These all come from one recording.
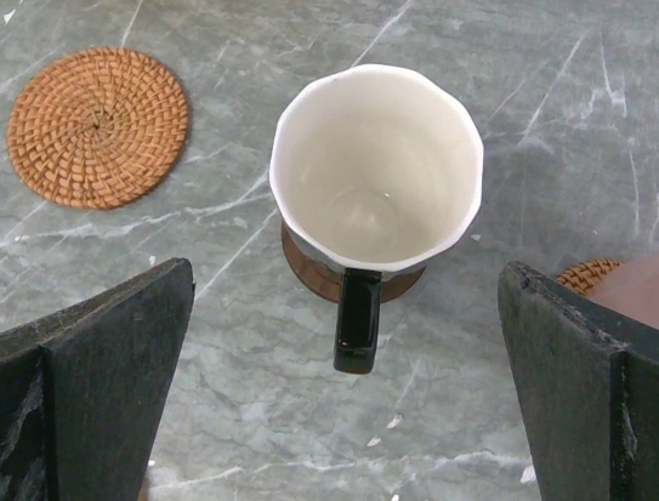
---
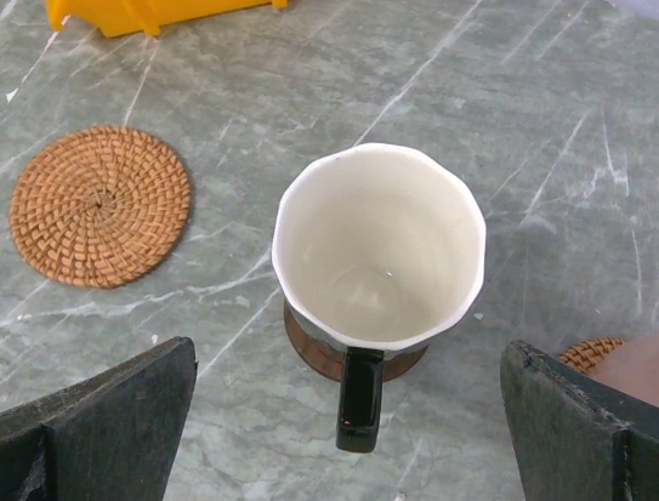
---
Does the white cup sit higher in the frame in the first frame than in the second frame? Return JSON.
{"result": "yes"}
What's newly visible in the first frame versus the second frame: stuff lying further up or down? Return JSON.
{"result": "down"}
